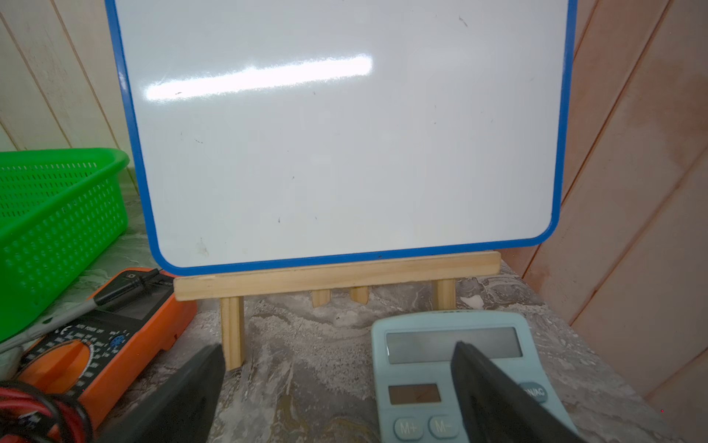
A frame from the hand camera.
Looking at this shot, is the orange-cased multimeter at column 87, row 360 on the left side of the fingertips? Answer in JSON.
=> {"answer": true}
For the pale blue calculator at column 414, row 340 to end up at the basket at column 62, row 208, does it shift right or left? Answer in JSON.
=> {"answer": "left"}
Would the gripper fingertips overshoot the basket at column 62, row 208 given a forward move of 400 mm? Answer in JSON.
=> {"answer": true}
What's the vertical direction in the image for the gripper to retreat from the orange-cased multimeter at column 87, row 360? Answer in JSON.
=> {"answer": "up"}
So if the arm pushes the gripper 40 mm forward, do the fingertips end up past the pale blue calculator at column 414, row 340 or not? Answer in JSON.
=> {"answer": false}
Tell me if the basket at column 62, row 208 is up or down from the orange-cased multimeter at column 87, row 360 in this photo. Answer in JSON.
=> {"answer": "up"}
